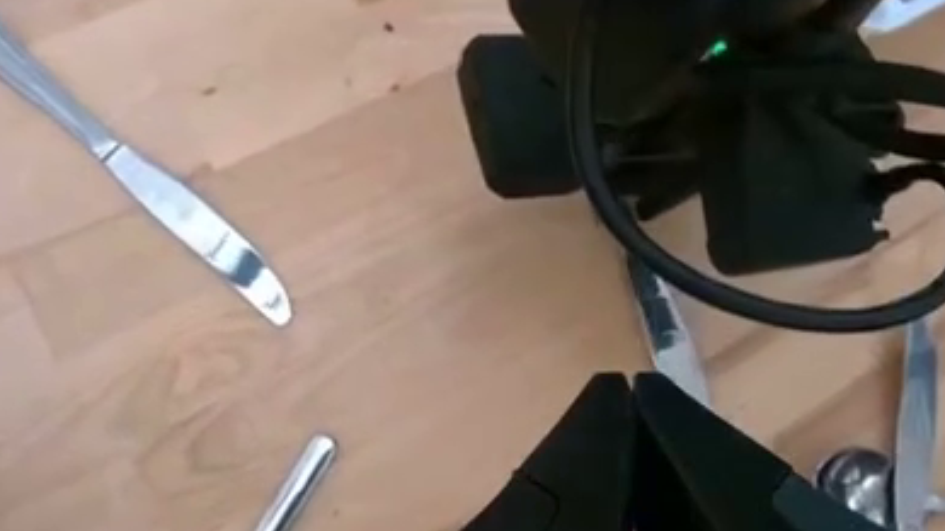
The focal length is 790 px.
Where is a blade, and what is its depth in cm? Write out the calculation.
Position in the image: (161, 192)
Opposite edges: (115, 151), (291, 310)
Size in pixels = √((291 - 115)² + (310 - 151)²) = 237 px
True size ≈ 10.7 cm
Distance from the camera = focal length × true size / size in pixels = 790 × 10.7 / 237 = 35.7 cm
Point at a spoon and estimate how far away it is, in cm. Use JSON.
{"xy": [856, 474], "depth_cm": 36.2}
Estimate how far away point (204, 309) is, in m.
0.340
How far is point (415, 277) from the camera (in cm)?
35.9
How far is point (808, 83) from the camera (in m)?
0.222
